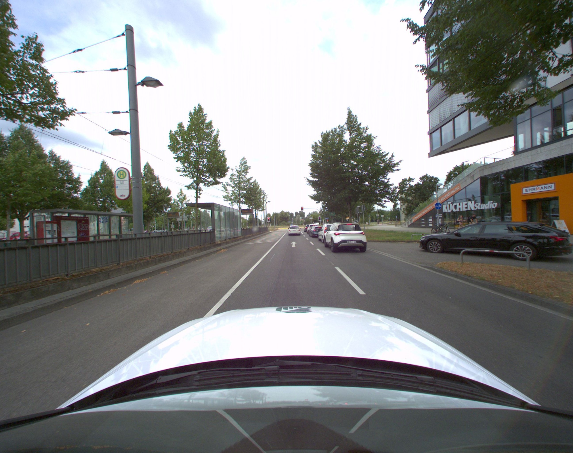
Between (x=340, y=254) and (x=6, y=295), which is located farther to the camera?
(x=340, y=254)

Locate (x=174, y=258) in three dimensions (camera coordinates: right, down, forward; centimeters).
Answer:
(-496, 143, 919)

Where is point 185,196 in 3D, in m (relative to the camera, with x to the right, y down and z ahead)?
(-16.08, -4.36, 32.76)

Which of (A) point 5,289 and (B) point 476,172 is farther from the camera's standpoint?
(B) point 476,172

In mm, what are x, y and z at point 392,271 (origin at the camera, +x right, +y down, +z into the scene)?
(3206, 1430, 6746)

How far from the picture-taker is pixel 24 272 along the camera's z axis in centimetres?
419

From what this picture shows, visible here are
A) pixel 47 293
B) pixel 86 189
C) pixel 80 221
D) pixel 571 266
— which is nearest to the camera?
pixel 47 293

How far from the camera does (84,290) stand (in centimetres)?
477

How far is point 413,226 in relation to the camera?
1414 inches

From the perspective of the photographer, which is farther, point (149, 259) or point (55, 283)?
point (149, 259)

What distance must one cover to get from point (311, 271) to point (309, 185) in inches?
746

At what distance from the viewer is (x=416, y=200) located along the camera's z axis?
71.6 metres

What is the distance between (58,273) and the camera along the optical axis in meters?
4.79

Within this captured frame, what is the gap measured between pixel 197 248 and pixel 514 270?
12402 millimetres

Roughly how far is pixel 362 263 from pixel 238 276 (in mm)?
4682

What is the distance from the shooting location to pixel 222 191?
22709 millimetres

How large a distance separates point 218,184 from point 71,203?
24628 millimetres

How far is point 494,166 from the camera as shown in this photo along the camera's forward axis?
20.0 m

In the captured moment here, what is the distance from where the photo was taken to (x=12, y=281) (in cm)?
400

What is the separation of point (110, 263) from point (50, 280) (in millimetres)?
1522

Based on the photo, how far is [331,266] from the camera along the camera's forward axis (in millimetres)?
7710

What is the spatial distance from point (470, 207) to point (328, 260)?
893 inches

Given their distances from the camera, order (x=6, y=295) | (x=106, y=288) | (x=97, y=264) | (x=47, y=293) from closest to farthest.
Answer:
(x=6, y=295)
(x=47, y=293)
(x=106, y=288)
(x=97, y=264)
